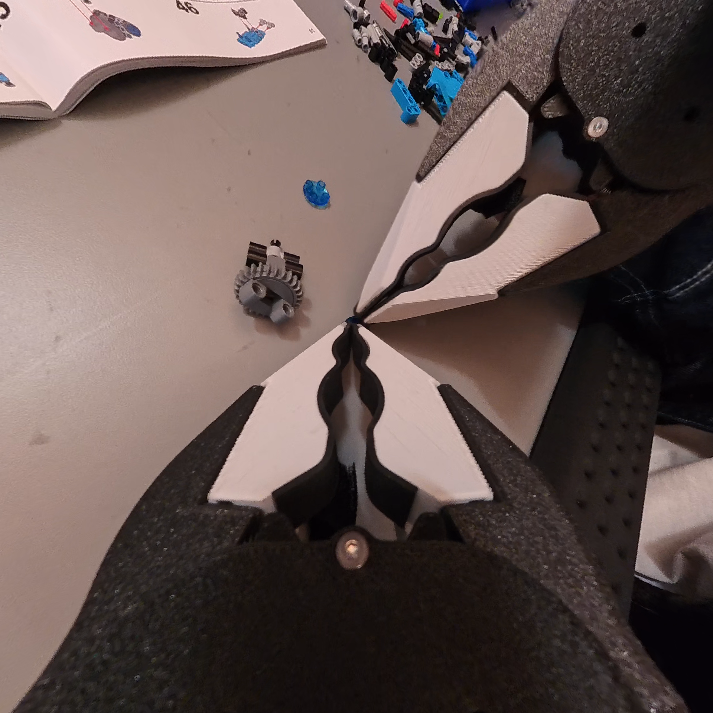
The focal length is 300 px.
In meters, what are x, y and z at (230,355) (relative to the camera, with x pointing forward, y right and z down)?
(0.133, -0.056, -0.001)

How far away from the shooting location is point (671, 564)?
0.686 ft

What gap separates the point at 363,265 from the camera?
179mm

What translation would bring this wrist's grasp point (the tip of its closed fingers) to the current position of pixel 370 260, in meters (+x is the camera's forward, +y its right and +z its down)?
(0.030, 0.008, -0.044)

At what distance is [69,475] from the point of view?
100mm

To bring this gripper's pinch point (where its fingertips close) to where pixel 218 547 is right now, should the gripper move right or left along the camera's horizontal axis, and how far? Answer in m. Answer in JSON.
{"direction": "left", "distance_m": 0.025}

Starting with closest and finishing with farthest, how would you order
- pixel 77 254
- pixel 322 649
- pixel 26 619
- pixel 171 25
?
pixel 322 649 < pixel 26 619 < pixel 77 254 < pixel 171 25

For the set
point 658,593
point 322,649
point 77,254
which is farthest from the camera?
point 658,593

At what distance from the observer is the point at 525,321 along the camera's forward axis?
23.8cm

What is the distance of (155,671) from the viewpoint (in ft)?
0.129

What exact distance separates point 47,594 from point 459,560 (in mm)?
125

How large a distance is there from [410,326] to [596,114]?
115 mm

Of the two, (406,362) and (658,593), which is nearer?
(406,362)

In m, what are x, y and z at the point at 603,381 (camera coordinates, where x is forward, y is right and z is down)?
(0.229, 0.189, 0.019)

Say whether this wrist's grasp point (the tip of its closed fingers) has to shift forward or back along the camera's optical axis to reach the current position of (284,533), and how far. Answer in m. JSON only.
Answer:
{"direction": "back", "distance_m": 0.096}

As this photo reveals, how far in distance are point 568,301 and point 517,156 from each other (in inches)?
8.46

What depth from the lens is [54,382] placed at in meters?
0.104

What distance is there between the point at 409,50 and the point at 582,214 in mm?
258

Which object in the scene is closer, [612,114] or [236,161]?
[612,114]

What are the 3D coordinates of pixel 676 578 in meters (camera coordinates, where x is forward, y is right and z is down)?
(0.202, 0.215, 0.150)

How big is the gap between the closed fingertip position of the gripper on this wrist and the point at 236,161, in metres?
0.109

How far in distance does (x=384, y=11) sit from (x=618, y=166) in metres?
0.286

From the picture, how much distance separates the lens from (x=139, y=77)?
0.476 feet

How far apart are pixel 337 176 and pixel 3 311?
16.9 cm

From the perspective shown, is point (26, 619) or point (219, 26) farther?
point (219, 26)

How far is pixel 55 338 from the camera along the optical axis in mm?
107

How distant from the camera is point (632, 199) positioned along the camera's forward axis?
10.7 cm
